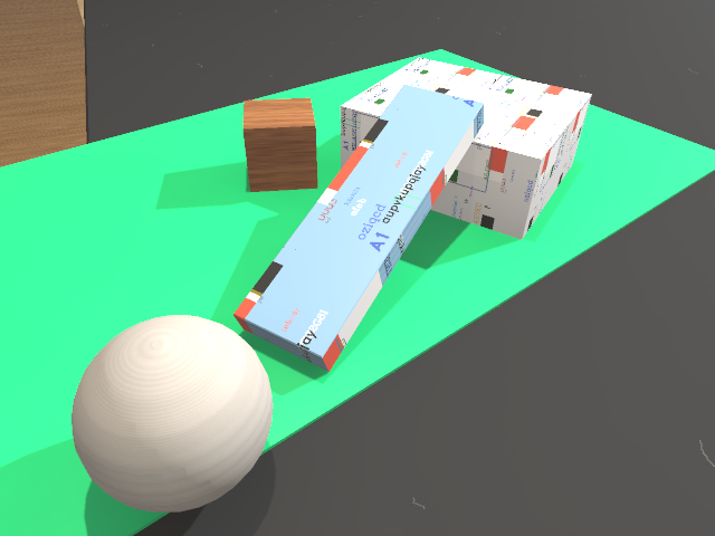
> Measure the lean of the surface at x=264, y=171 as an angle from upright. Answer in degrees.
0°
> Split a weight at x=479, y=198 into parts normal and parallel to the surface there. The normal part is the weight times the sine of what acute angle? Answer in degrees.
0°
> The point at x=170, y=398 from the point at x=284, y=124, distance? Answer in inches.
7.6 in
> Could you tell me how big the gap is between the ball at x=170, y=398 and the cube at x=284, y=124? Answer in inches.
5.7 in
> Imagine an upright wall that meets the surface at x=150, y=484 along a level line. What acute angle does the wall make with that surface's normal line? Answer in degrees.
77°
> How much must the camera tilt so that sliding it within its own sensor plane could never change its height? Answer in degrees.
51°
